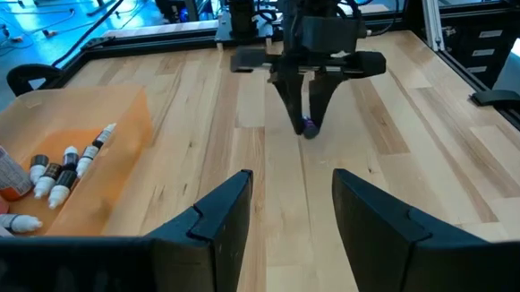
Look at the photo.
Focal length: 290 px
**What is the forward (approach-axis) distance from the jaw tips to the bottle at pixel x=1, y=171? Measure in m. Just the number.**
0.190

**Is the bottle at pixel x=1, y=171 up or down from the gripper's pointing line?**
down

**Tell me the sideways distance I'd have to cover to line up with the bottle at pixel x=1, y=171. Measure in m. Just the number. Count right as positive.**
-0.308

